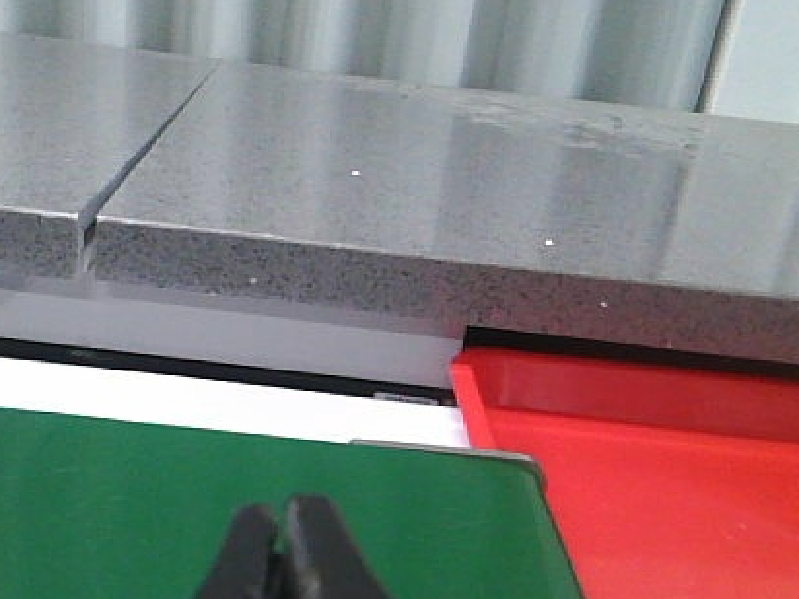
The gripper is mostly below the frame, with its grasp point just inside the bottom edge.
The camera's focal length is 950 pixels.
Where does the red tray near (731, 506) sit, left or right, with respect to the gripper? right
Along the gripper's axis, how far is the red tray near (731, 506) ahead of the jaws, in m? 0.331m
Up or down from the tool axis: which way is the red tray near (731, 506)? down
